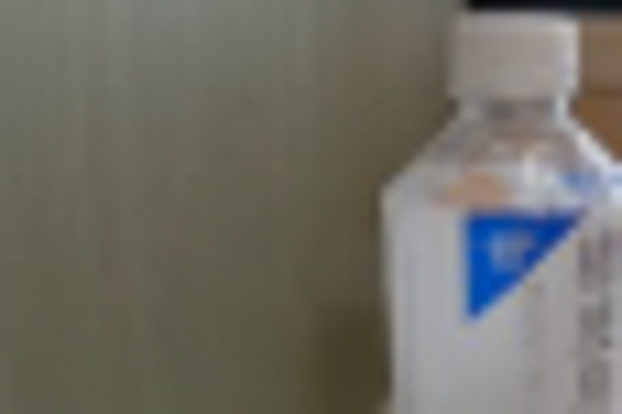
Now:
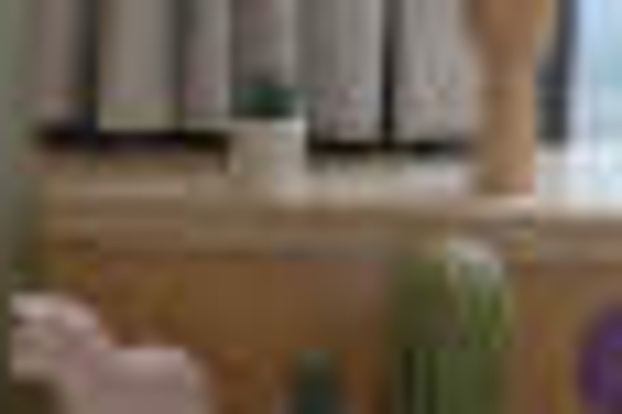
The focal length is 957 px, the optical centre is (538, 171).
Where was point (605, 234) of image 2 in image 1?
out of view
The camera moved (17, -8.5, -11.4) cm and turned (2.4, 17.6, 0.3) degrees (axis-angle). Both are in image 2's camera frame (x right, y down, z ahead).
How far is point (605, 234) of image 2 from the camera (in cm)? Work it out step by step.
Match in image 1: out of view, so can't triangulate
Estimated depth ~ 72.9 cm
